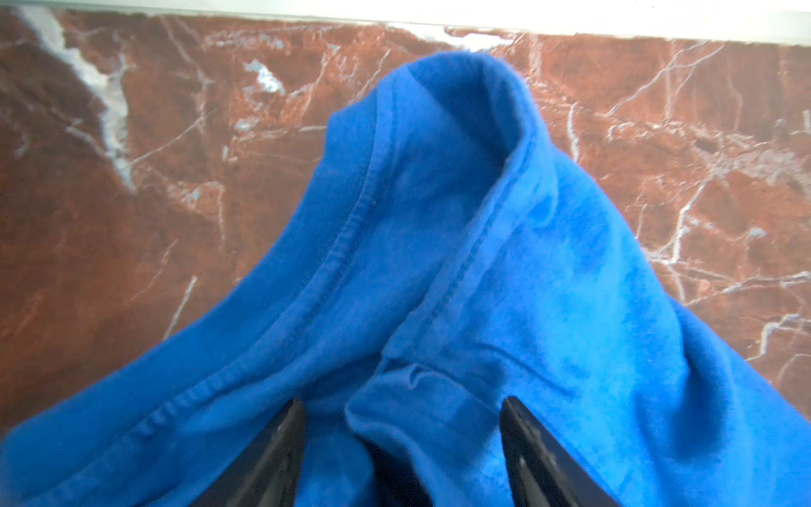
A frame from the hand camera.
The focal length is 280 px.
Question: How much do I need to move up or down, in my own frame, to center the gripper on the marble?
Options: 3 inches down | 3 inches up
Answer: 3 inches up

Question: teleop check: sideways distance from claw to the marble?
Options: 3 inches right | 3 inches left
Answer: 3 inches left

Question: What's the approach distance from the fingertips to the marble?
Options: 2 inches | 1 inch
Answer: 2 inches

